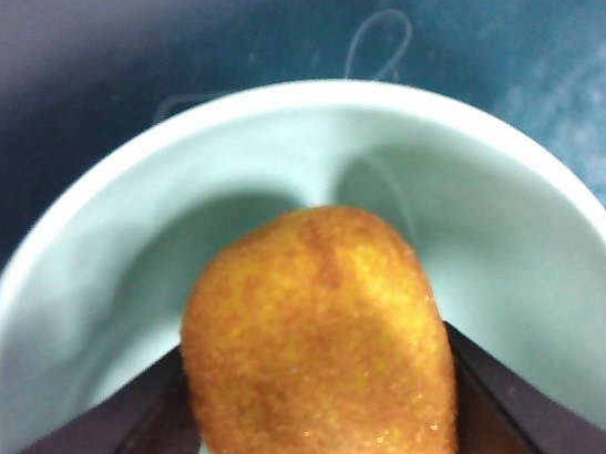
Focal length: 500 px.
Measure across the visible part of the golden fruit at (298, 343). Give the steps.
True size ≈ 5.0 cm
Edge pixels: (182, 343), (449, 343)
Apparent size = 449 - 182 = 267 px
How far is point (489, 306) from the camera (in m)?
0.126
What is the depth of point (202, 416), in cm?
9.2
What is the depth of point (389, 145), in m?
0.104
